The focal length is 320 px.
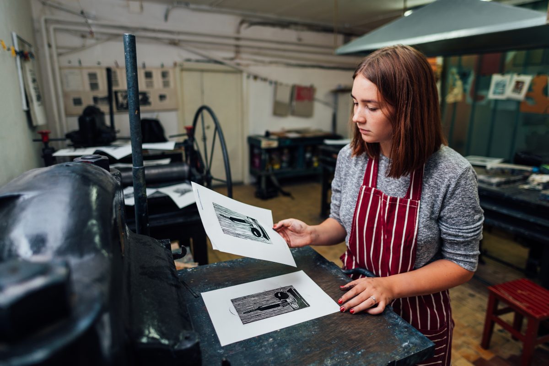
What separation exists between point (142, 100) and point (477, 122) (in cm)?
421

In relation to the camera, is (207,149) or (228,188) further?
(207,149)

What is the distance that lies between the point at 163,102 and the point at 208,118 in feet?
2.32

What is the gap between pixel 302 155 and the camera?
17.1ft

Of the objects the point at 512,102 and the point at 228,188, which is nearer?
the point at 228,188

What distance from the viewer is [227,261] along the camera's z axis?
0.95 meters

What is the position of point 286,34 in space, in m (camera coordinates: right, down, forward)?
(0.19, -2.37, 5.13)

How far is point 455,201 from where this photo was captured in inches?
34.3

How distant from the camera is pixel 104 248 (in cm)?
39

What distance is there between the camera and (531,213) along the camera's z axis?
190cm

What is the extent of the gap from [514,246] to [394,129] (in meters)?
3.16

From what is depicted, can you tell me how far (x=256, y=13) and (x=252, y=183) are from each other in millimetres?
2568

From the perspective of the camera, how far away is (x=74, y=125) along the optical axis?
3898mm

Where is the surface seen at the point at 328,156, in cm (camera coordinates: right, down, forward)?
(61, -30, 364)

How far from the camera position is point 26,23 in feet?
9.09

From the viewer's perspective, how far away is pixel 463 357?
1.79 meters

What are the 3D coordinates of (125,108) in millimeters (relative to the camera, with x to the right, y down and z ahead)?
(-1943, -970, 4180)

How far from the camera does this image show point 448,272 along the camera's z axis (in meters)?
0.89

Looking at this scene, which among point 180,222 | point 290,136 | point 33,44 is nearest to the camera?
point 180,222

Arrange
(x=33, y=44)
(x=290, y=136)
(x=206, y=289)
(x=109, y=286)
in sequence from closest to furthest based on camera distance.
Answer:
(x=109, y=286)
(x=206, y=289)
(x=33, y=44)
(x=290, y=136)

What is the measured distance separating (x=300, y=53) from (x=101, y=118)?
3.54 meters

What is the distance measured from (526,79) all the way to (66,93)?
507cm
